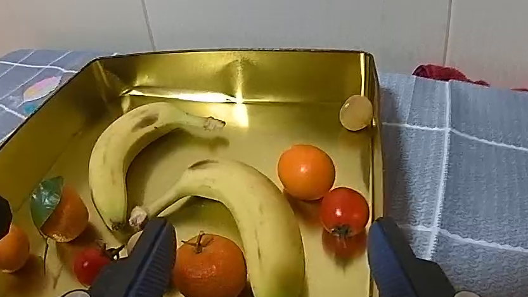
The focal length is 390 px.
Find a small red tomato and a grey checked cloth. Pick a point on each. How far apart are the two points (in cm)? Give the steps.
Small red tomato: at (343, 209), depth ≈ 21.3 cm
Grey checked cloth: at (495, 180), depth ≈ 24.3 cm
Gap in the image plane ≈ 12.0 cm
Depth gap = 24.3 − 21.3 = 3.0 cm
Total distance = √(gap in the image plane² + depth gap²) = √(12.0² + 3.0²) = 12.4 cm
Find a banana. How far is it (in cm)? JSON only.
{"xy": [146, 123], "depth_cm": 29.8}
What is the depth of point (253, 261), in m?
0.185
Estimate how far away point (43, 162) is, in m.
0.296
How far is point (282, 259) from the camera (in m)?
0.183
